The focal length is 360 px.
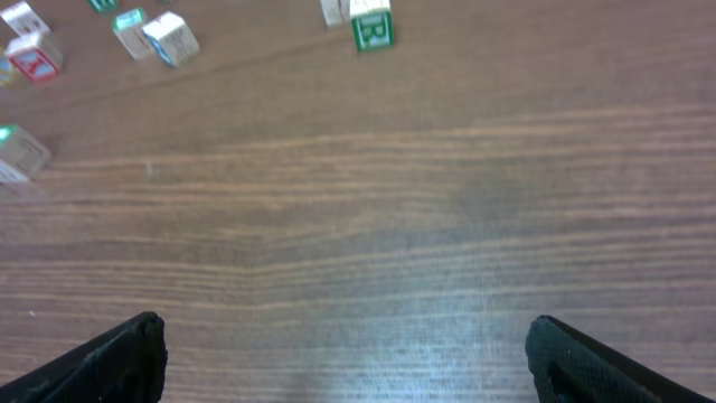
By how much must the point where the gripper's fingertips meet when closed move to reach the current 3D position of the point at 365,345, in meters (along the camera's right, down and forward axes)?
(0.005, 0.028, 0.062)

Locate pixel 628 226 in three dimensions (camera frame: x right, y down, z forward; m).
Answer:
(0.125, 0.012, 0.164)

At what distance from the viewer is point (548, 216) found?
0.572 feet

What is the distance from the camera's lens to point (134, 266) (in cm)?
20.6

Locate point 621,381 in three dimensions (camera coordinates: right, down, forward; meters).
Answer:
(0.048, 0.033, 0.065)

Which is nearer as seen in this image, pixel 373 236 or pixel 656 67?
pixel 373 236

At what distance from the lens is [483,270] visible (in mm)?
165

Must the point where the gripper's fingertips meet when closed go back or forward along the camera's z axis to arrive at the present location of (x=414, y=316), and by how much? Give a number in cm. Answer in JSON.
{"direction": "forward", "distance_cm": 6.5}

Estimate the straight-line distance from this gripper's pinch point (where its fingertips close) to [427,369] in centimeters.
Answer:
6.8

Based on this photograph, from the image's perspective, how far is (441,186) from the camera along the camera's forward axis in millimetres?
197

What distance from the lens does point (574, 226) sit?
16.9 cm

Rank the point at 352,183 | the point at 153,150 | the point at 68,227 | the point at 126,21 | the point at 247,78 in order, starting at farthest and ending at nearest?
the point at 126,21, the point at 247,78, the point at 153,150, the point at 68,227, the point at 352,183

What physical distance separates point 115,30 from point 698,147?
440mm

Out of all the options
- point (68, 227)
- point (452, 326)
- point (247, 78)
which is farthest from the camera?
point (247, 78)

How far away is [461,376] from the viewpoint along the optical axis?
0.14m

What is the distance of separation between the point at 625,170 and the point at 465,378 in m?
0.13

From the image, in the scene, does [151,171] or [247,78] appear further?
[247,78]

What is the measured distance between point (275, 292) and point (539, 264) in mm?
124

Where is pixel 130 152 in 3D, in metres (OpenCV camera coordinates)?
(-0.167, -0.035, 0.268)

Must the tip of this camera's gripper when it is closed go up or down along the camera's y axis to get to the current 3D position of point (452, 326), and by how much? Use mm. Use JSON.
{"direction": "down", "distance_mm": 19}

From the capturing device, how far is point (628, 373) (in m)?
0.07

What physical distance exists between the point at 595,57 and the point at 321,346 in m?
0.24

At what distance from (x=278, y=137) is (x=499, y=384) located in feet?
0.62

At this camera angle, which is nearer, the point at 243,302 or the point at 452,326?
the point at 452,326

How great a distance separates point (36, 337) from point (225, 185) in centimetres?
12.6

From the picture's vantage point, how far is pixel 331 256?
0.606ft

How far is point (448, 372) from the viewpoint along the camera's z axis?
0.473 ft
